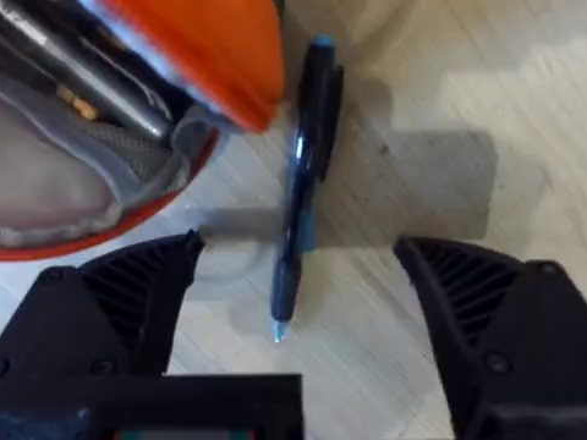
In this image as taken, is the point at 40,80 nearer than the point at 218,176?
Yes

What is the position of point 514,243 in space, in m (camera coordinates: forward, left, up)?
(0.209, -0.103, -0.011)

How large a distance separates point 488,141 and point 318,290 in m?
0.104

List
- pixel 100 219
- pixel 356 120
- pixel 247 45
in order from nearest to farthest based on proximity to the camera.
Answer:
pixel 247 45 → pixel 100 219 → pixel 356 120

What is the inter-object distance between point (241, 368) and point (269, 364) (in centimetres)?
1.6

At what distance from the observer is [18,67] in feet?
0.478

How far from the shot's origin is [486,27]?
6.59 inches

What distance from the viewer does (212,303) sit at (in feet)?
0.750

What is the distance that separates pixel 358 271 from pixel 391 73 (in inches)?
3.69

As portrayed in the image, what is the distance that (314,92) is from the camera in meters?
0.168

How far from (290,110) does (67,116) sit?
0.083 meters

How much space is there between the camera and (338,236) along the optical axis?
209 millimetres

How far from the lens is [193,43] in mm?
111

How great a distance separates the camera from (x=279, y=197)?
20.1 centimetres

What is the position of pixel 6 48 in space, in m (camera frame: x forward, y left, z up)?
(0.145, 0.093, 0.056)

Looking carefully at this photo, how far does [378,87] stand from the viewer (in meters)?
0.178

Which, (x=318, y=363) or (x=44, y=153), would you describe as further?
(x=318, y=363)

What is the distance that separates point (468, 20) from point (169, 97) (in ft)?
0.374

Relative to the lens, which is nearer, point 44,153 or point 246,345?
point 44,153

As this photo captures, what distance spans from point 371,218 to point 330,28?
8.3 cm

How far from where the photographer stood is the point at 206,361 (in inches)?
9.69

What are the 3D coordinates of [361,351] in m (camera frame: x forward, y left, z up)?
(0.241, -0.036, -0.071)

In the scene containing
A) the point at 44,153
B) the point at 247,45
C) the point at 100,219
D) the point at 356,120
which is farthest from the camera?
the point at 356,120
